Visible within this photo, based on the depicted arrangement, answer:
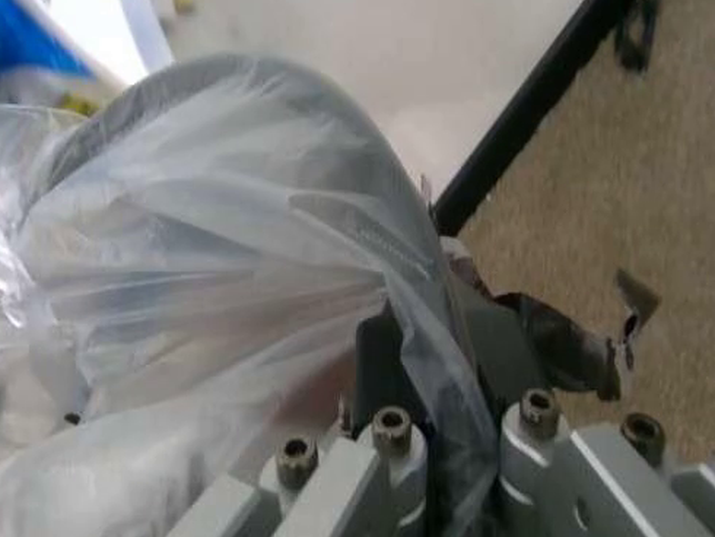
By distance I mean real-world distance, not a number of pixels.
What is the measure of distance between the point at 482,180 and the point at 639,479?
20.07 inches

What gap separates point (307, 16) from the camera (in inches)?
16.01

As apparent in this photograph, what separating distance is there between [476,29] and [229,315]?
0.410 m

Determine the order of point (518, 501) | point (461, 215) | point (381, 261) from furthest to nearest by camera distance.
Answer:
point (461, 215), point (381, 261), point (518, 501)

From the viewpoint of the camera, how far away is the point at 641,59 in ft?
1.585

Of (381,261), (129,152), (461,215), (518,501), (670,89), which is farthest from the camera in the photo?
(461,215)

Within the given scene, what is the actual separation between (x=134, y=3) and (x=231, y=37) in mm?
133

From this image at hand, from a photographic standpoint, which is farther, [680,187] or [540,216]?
[540,216]

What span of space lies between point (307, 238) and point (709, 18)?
511 mm

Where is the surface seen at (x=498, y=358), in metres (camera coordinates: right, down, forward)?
(0.030, 0.015, 0.100)

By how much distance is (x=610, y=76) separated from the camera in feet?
1.644

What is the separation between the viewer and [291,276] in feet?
0.415

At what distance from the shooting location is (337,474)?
7.2 cm

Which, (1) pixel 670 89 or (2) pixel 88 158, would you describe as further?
(1) pixel 670 89

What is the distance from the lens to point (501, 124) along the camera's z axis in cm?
52.8

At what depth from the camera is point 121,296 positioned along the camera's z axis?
139 mm

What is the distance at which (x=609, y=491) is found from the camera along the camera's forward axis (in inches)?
2.58

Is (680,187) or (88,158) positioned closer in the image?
(88,158)

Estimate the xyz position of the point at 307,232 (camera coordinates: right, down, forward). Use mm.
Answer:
(-13, -7, 124)

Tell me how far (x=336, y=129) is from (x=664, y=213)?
41.6cm

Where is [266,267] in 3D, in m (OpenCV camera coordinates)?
(-0.024, 0.000, 0.128)

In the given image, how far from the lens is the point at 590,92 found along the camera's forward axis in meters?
0.512
